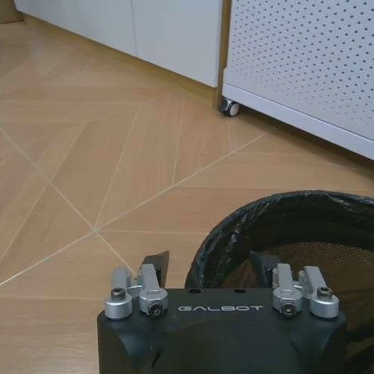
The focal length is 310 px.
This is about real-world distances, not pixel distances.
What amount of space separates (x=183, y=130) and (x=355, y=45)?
0.459 metres

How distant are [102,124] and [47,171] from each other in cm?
24.2

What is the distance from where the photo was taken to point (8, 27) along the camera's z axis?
1.755m

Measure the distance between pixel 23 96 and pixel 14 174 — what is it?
0.456m

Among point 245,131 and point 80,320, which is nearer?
point 80,320

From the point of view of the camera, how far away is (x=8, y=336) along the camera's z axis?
43.7 cm

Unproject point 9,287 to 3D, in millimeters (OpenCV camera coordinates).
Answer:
(-283, 162, 496)

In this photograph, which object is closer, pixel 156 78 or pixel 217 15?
pixel 217 15

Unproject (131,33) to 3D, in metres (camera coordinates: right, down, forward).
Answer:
(-0.199, -0.549, 1.113)

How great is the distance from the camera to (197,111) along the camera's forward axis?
977mm

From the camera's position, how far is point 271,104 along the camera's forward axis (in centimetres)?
81.7

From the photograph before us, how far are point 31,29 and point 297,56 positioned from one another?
1.617 m

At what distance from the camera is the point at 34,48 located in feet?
4.810

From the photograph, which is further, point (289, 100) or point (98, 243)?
point (289, 100)

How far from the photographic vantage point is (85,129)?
88.5 centimetres

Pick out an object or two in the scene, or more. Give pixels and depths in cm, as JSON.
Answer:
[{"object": "white perforated appliance", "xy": [334, 70], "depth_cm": 65.9}]

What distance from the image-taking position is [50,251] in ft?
1.811

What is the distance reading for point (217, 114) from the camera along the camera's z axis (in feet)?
3.161
